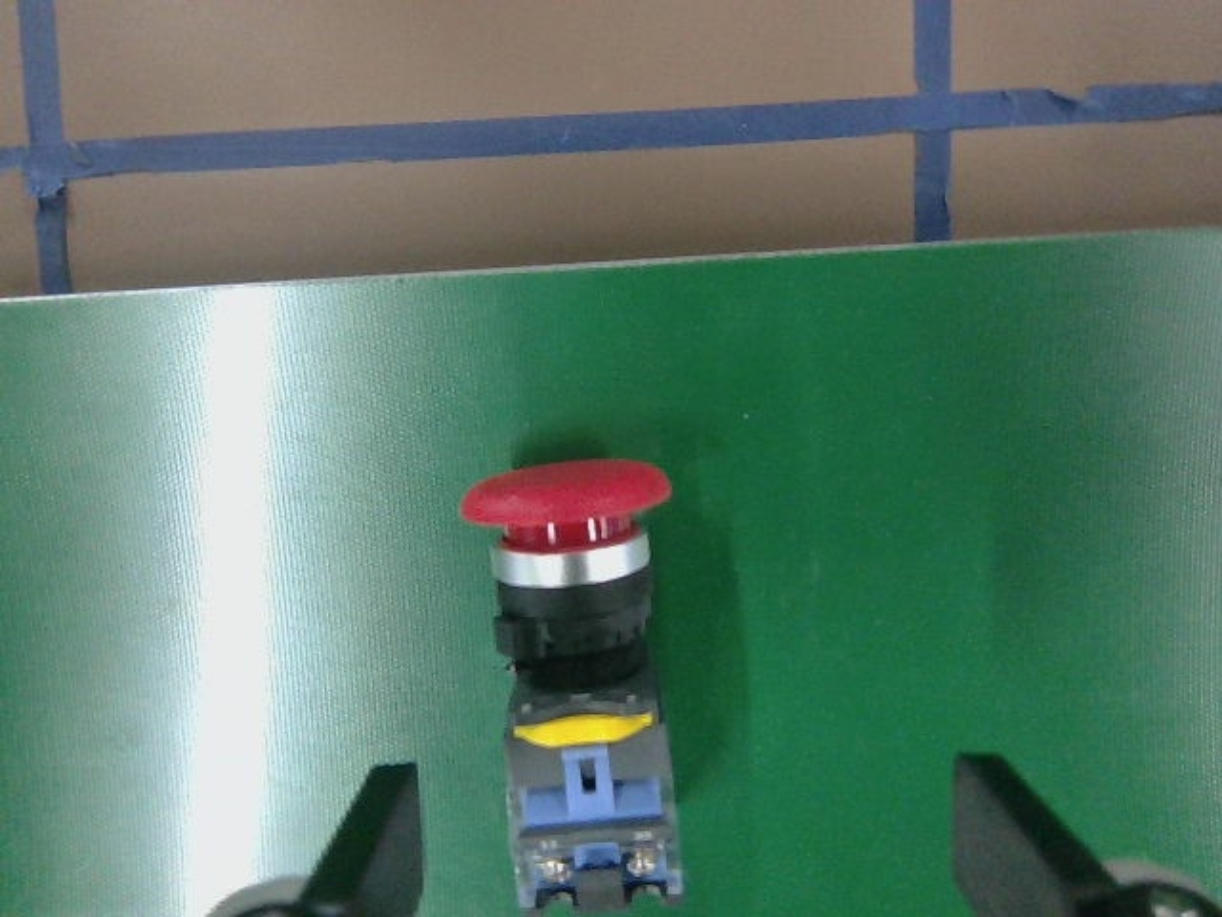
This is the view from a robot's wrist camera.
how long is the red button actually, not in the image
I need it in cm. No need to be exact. 4 centimetres.
